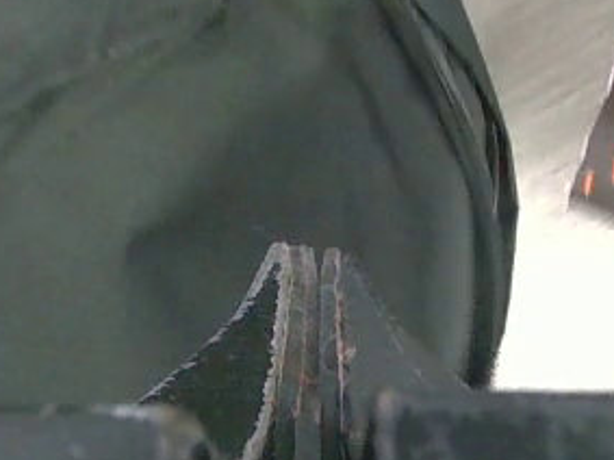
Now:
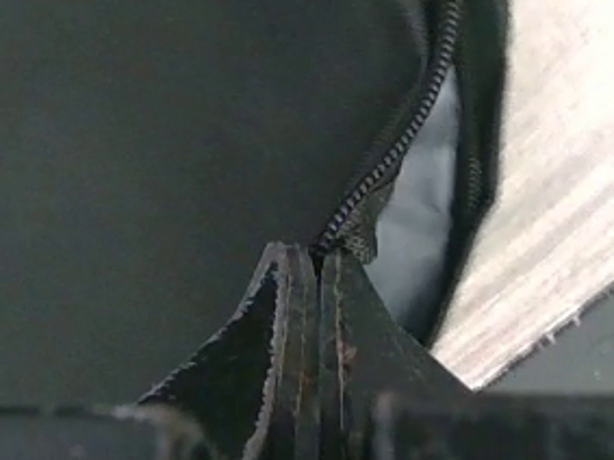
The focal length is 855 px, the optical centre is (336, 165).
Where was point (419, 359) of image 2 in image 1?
on the gripper
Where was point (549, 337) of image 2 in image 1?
out of view
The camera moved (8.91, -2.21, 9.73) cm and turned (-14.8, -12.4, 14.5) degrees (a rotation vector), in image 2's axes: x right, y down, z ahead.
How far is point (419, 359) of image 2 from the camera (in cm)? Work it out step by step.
In image 1: it moves with the camera, so can't triangulate
Depth by eye ≈ 9.5 cm
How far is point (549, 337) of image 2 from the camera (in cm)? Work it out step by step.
In image 1: out of view, so can't triangulate
Depth by eye ≈ 26.4 cm
